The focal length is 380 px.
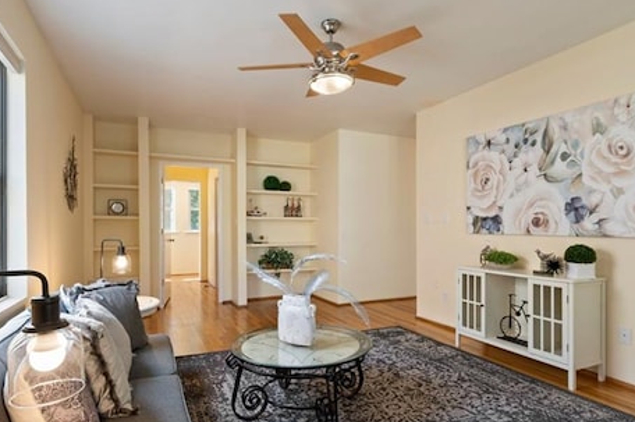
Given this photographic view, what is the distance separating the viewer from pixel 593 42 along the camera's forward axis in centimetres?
289

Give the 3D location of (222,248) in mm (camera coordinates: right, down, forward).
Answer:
(-1457, 578, 5705)

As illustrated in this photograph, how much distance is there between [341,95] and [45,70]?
2.58 metres

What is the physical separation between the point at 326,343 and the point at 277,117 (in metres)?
3.24

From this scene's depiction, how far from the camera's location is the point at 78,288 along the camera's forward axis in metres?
2.31

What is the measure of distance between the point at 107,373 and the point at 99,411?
133 millimetres

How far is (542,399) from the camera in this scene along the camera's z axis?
2.41 meters

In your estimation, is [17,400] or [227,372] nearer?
[17,400]

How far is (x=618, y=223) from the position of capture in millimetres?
2710

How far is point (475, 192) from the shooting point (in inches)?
149

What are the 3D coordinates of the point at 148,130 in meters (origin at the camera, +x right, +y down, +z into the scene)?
(-2.27, -1.07, 5.05)

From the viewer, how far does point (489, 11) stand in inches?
98.1

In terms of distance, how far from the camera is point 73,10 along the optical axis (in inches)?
94.6

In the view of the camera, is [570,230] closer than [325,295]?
Yes

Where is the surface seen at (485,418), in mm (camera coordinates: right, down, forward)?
(976, 1211, 2169)

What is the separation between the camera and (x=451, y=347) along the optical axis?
3443 mm

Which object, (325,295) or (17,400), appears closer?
(17,400)

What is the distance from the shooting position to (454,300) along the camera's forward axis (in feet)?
13.2

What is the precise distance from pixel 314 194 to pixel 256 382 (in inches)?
147

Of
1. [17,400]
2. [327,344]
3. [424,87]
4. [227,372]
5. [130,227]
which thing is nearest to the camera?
[17,400]

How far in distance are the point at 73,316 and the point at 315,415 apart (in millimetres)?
1443

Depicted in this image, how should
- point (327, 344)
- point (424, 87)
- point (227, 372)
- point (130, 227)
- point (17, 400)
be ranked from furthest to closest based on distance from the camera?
point (130, 227), point (424, 87), point (227, 372), point (327, 344), point (17, 400)

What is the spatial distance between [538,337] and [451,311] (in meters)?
1.19
